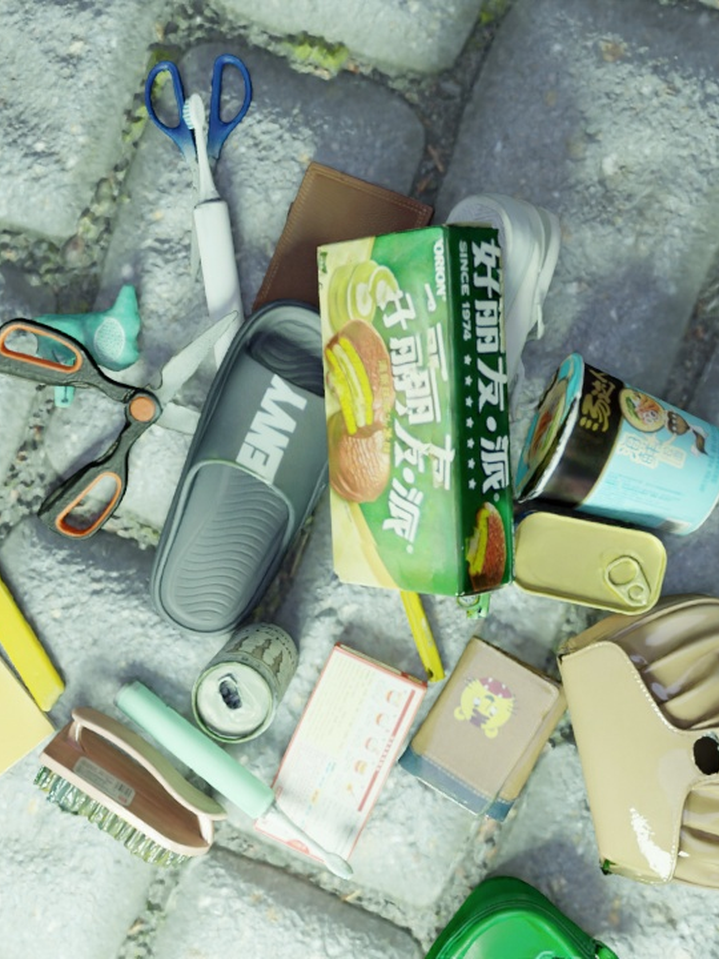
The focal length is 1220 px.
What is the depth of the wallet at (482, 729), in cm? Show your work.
Opposite edges: (526, 664), (448, 796)
Physical size parallel to the image plane ~ 11.4 cm
Size in pixels = sqrt((526 - 448)**2 + (796 - 664)**2) = 153 px
Depth = focal length * physical size / size in pixels = 1220 * 11.4 / 153 = 90.9 cm
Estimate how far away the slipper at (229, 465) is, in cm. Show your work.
Opposite edges: (305, 305), (199, 632)
Physical size parallel to the image plane ~ 24.7 cm
Size in pixels = sqrt((305 - 199)**2 + (632 - 305)**2) = 344 px
Depth = focal length * physical size / size in pixels = 1220 * 24.7 / 344 = 87.6 cm
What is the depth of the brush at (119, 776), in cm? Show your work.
Opposite edges: (50, 740), (210, 846)
Physical size parallel to the image plane ~ 14.7 cm
Size in pixels = sqrt((210 - 50)**2 + (846 - 740)**2) = 192 px
Depth = focal length * physical size / size in pixels = 1220 * 14.7 / 192 = 93.4 cm
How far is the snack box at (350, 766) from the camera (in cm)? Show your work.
Opposite edges: (385, 664), (297, 852)
Physical size parallel to the image plane ~ 15.8 cm
Size in pixels = sqrt((385 - 297)**2 + (852 - 664)**2) = 208 px
Depth = focal length * physical size / size in pixels = 1220 * 15.8 / 208 = 92.7 cm
